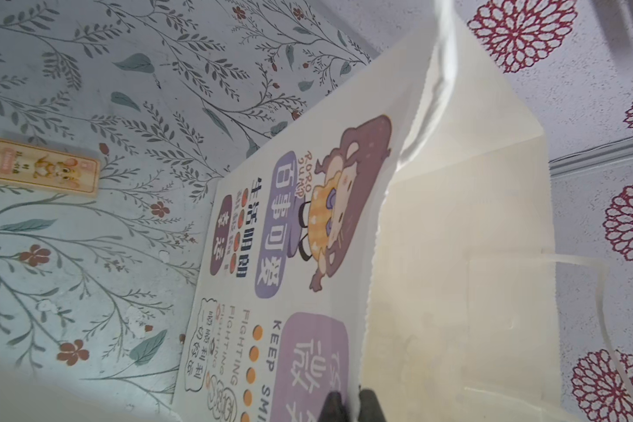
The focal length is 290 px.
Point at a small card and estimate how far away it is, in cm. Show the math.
Location: (43, 168)
Endpoints: (40, 188), (48, 149)
Apparent size = √((48 - 40)² + (188 - 149)²) = 40 px
Physical size ≈ 2.9 cm
Distance = focal length · physical size / apparent size = 290 · 2.9 / 40 = 21.0 cm
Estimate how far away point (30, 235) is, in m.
0.229
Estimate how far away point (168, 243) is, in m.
0.287
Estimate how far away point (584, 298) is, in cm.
74.8
